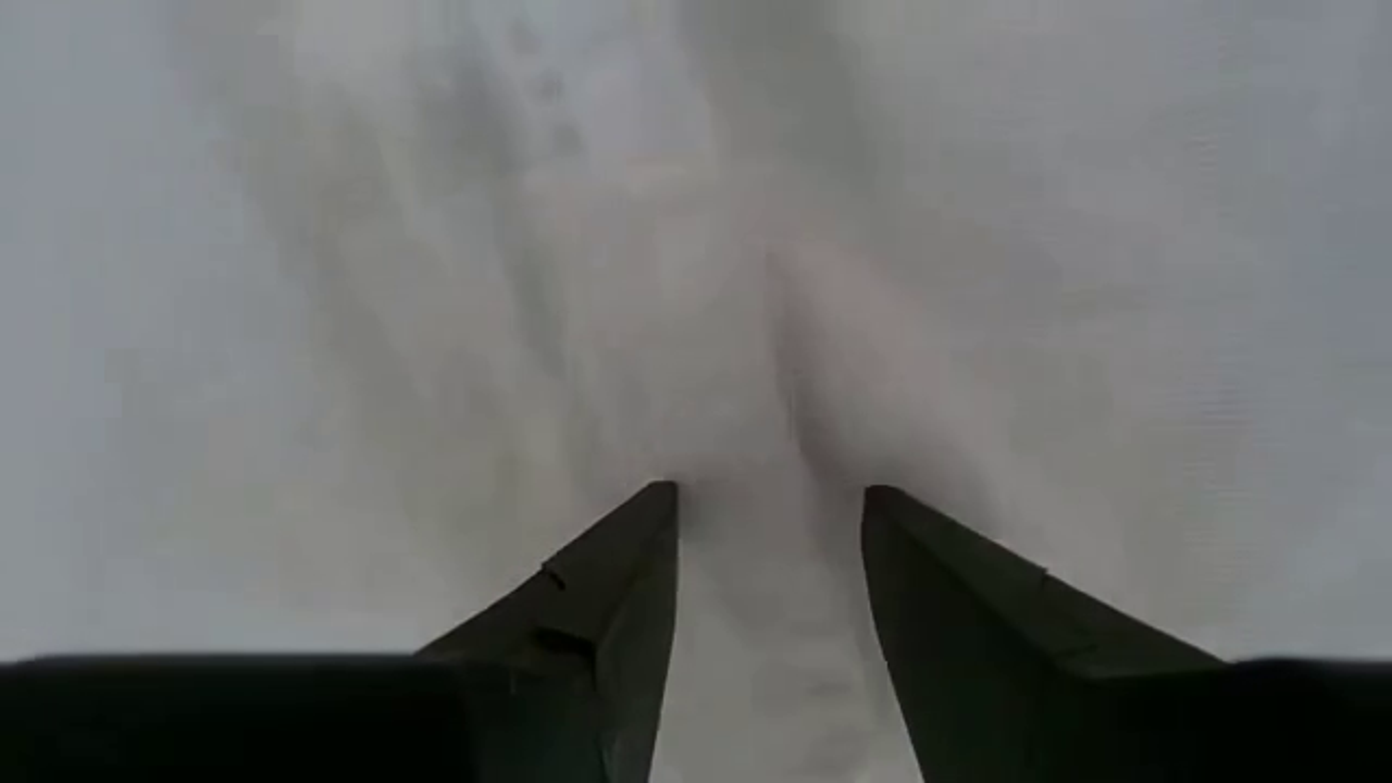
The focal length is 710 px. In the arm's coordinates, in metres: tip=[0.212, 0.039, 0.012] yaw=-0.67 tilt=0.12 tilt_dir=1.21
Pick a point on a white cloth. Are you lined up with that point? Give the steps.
White cloth: at (740, 327)
Going straight down, the gripper lands at: (761, 479)
Gap right in the image: about -0.004 m
Gap up in the image: about 0.028 m
Image right, in the arm's axes = (cos(yaw), sin(yaw)) = (cos(-0.67), sin(-0.67)) = (0.784, -0.621)
Image up, in the arm's axes = (-sin(yaw), cos(yaw)) = (0.621, 0.784)
Move = gap right * image right + gap up * image up = -0.004 * (0.784, -0.621) + 0.028 * (0.621, 0.784) = (0.014, 0.024) m
New position = tip + move = (0.212, 0.039) + (0.014, 0.024) = (0.226, 0.063) m
Distance to move = sqrt(0.014^2 + 0.024^2) = 0.028 m
Lined up (within 0.02 m)? 0.028 >= 0.02, so no
